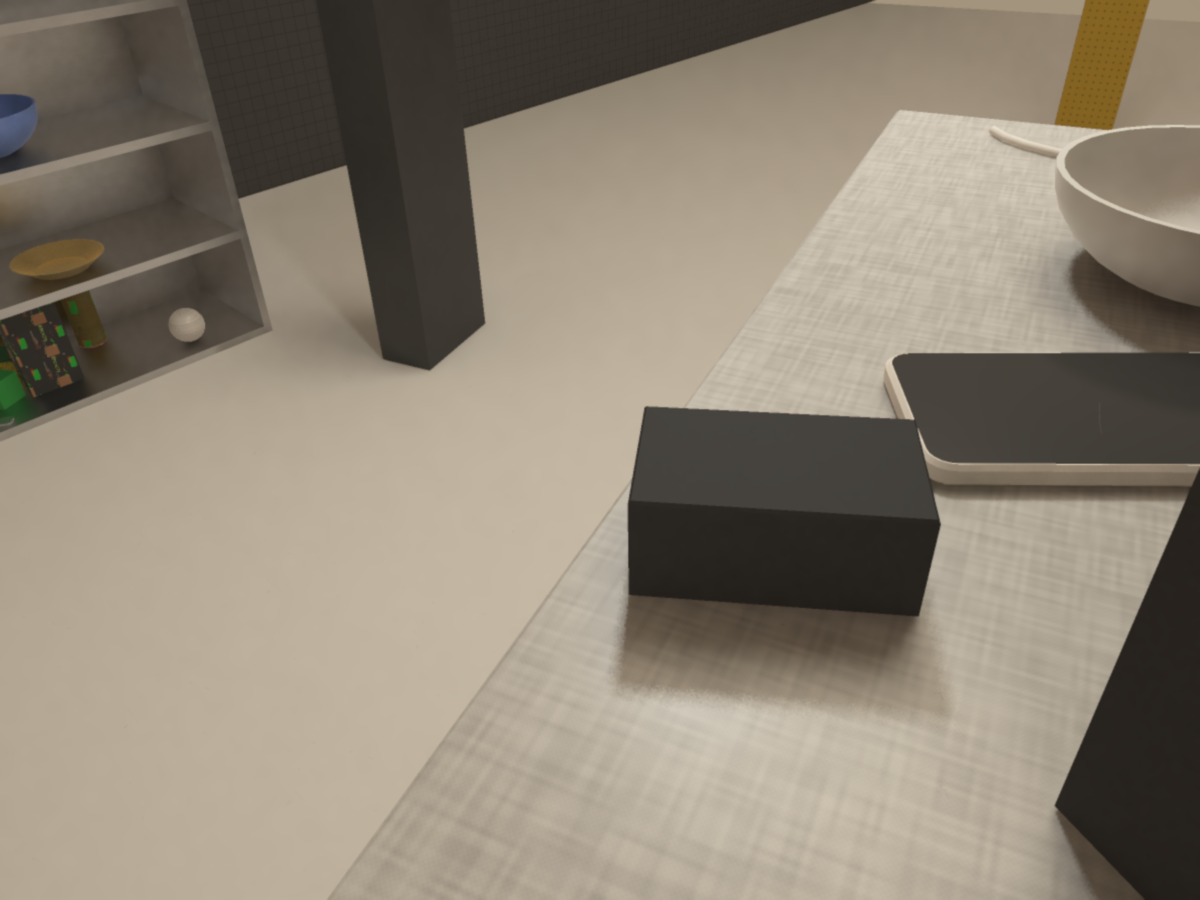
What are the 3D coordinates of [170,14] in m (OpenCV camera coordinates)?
(-0.738, -0.748, 1.619)

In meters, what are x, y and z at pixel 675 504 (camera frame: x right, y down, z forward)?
(0.019, 0.013, 0.233)

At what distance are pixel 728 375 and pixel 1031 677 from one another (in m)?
0.15

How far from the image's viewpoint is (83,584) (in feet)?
4.42

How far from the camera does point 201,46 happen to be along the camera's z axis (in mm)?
2357

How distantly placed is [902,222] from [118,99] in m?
1.83

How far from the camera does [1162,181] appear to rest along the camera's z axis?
432 mm

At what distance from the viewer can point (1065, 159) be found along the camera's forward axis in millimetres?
400

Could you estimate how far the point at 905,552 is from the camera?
23.2 cm

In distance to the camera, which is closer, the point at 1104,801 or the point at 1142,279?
the point at 1104,801

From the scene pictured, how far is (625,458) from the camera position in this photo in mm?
1558

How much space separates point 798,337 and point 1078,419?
0.10 m

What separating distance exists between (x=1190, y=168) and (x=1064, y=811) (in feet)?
1.17

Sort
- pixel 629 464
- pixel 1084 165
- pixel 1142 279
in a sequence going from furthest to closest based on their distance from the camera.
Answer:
1. pixel 629 464
2. pixel 1084 165
3. pixel 1142 279

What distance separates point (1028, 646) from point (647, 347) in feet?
5.38

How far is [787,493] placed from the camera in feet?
0.77

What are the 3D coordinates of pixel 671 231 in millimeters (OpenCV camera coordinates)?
(176, -538, 2318)

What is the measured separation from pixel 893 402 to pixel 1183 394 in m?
0.09

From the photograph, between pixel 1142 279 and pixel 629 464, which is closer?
pixel 1142 279

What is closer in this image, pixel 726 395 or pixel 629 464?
pixel 726 395

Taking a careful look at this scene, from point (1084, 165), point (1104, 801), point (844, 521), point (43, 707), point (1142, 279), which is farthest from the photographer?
point (43, 707)

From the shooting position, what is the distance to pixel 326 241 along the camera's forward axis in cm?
232.7

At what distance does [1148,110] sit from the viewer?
299.6 centimetres
